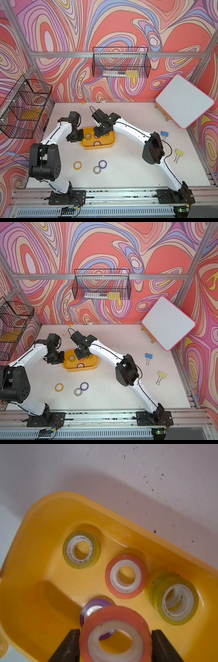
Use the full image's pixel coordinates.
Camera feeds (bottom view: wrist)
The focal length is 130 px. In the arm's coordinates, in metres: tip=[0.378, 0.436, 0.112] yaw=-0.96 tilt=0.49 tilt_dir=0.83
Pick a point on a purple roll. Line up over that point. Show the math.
Purple roll: pixel (93, 606)
Where the gripper would land: (128, 601)
Offset right in the image ≈ -0.049 m
Offset up in the image ≈ -0.006 m
Image right, in the arm's axes = (cos(yaw), sin(yaw)) = (cos(-0.96), sin(-0.96)) = (0.574, -0.819)
Image up, in the arm's axes = (-sin(yaw), cos(yaw)) = (0.819, 0.574)
Move = offset right × image right + offset up × image up = -0.049 × (0.574, -0.819) + (-0.006) × (0.819, 0.574) = (-0.033, 0.037) m
Target = tip + move = (0.378, 0.436) + (-0.033, 0.037) = (0.345, 0.473) m
Distance to move = √((-0.033)² + 0.037²) = 0.050 m
Lined up before moving (within 0.02 m)? 0.050 ≥ 0.02, so no
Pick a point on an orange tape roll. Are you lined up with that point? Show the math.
Orange tape roll: pixel (115, 612)
Where the gripper would land: (128, 601)
Offset right in the image ≈ -0.002 m
Offset up in the image ≈ 0.020 m, after correcting for the viewing angle (in raw pixels, the point is below the landing spot)
Image right, in the arm's axes = (cos(yaw), sin(yaw)) = (cos(-0.96), sin(-0.96)) = (0.574, -0.819)
Image up, in the arm's axes = (-sin(yaw), cos(yaw)) = (0.819, 0.574)
Move = offset right × image right + offset up × image up = -0.002 × (0.574, -0.819) + 0.020 × (0.819, 0.574) = (0.015, 0.013) m
Target = tip + move = (0.378, 0.436) + (0.015, 0.013) = (0.393, 0.449) m
Distance to move = √(0.015² + 0.013²) = 0.01985 m
Lined up (within 0.02 m)? 0.01985 < 0.02, so yes
